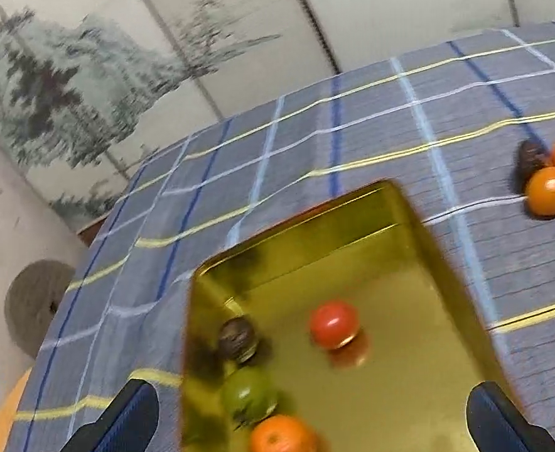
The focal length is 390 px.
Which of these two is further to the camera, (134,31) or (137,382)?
(134,31)

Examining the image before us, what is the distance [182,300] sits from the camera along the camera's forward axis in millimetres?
339

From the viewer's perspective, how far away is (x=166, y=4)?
101.4 centimetres

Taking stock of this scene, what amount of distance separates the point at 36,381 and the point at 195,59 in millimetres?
1035

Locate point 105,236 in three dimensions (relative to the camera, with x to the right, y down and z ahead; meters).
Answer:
(-0.293, 0.012, 0.610)

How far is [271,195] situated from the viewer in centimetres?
42.9

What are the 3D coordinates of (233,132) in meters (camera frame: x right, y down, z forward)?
(-0.077, -0.162, 0.651)

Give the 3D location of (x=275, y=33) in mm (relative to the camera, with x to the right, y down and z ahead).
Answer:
(-15, -519, 949)

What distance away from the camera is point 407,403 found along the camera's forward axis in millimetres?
196

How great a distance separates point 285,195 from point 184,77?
98.6cm

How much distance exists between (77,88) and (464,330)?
147.1 centimetres

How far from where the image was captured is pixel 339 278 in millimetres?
293

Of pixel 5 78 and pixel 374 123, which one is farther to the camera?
pixel 5 78

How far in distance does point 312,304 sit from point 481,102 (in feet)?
1.00

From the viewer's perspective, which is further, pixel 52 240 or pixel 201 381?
pixel 52 240

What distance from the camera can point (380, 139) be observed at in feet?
1.36

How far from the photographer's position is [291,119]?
574 millimetres

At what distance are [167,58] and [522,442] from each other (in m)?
1.33

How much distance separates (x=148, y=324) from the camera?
1.099ft

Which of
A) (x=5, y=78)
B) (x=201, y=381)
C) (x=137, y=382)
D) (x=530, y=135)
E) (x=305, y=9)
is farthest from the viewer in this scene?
(x=5, y=78)

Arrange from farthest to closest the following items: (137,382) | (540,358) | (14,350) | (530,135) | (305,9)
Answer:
(14,350)
(305,9)
(530,135)
(540,358)
(137,382)

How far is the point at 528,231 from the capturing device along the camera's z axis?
0.774ft

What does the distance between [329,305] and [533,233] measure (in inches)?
6.19
